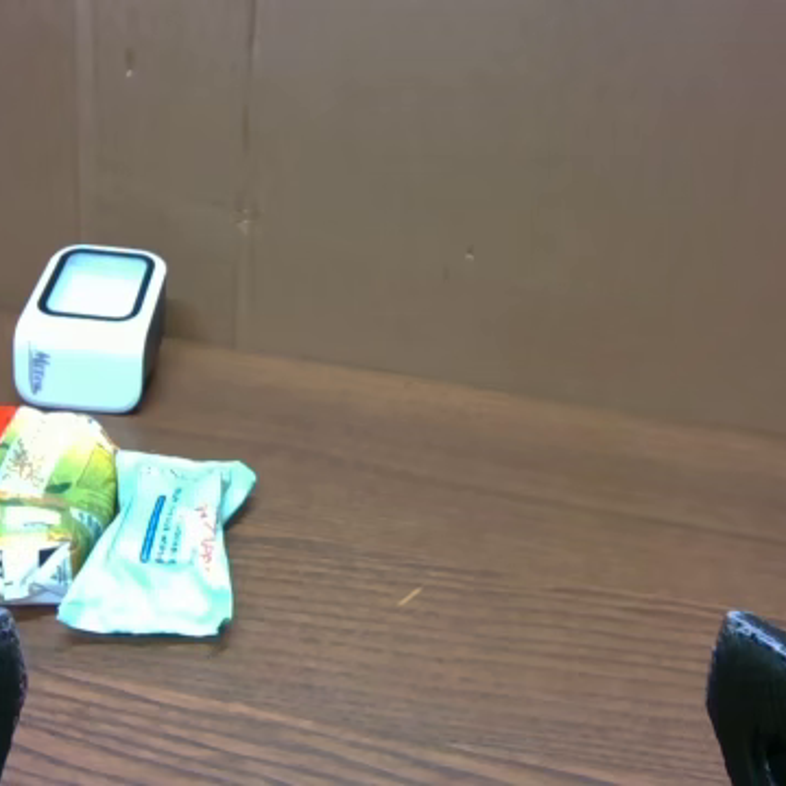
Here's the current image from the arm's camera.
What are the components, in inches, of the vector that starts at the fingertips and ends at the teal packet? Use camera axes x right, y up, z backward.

(-3.8, -2.2, -9.2)

